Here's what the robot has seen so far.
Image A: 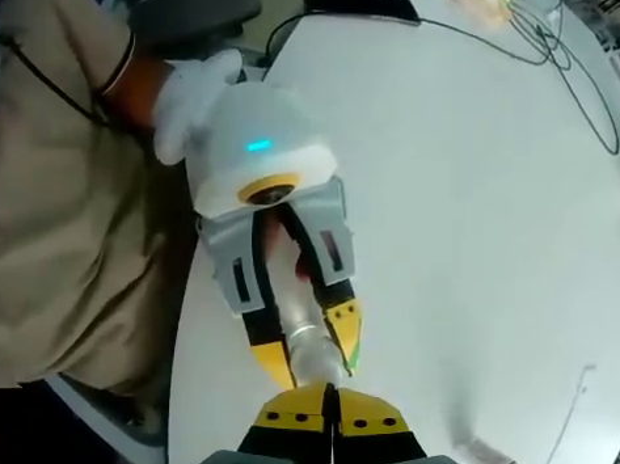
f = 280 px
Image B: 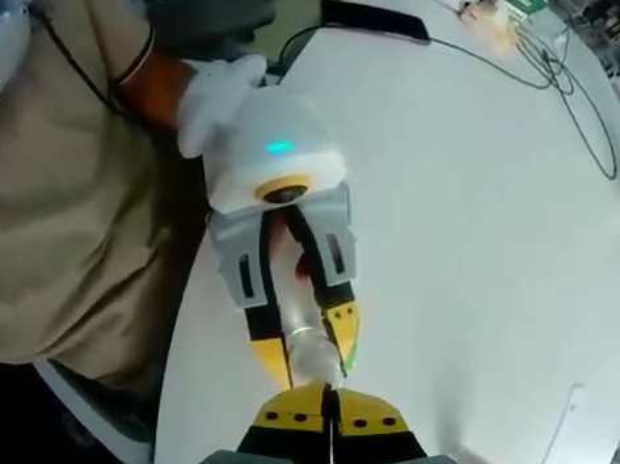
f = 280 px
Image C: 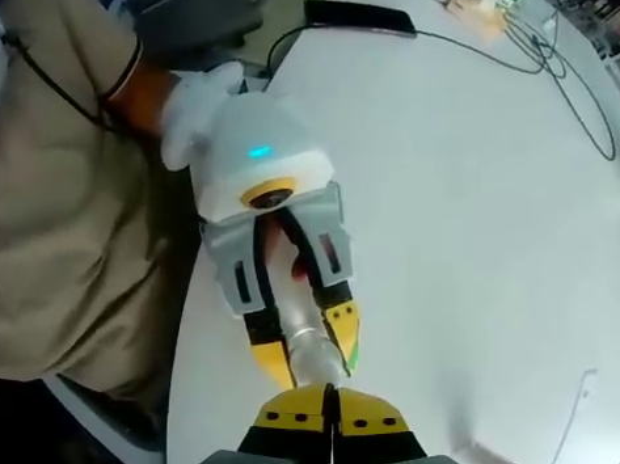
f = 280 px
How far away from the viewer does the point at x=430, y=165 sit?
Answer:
10.6 inches
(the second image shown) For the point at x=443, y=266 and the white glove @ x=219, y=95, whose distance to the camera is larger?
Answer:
The point at x=443, y=266
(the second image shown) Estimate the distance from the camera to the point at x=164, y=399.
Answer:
7.9 inches
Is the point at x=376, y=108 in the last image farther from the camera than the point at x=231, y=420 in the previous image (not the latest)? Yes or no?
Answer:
Yes
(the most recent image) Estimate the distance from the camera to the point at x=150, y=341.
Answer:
9.3 inches
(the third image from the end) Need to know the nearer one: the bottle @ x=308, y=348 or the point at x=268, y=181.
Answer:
The point at x=268, y=181
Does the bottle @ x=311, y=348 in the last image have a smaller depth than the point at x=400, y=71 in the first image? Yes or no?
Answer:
Yes
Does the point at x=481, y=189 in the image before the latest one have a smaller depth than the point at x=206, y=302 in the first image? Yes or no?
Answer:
No
